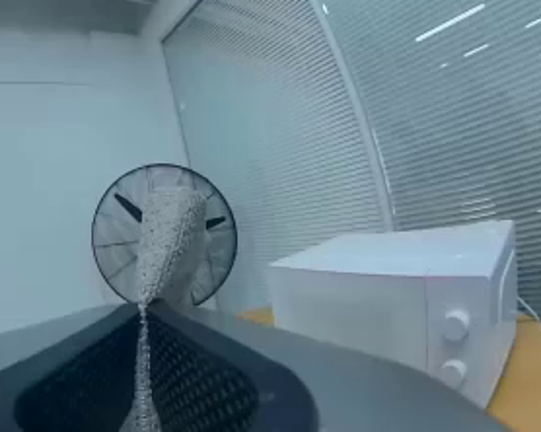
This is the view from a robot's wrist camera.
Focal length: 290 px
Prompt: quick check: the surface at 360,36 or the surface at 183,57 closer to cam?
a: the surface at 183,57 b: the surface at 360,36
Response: b

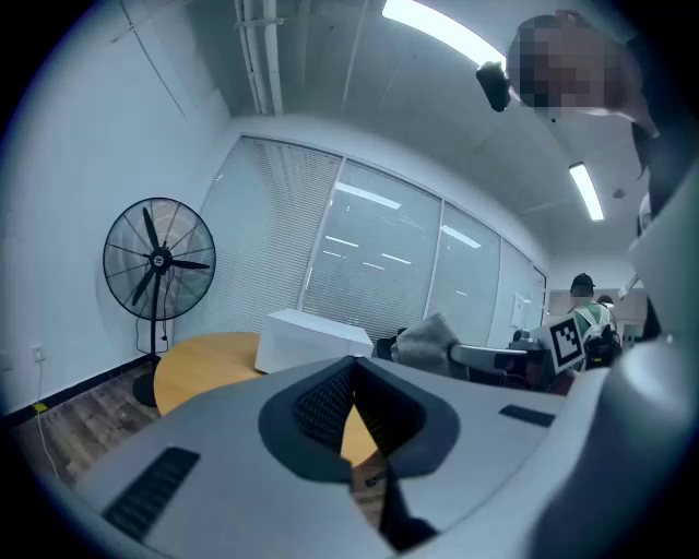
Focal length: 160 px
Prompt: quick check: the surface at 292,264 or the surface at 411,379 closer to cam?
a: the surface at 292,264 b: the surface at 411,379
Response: b

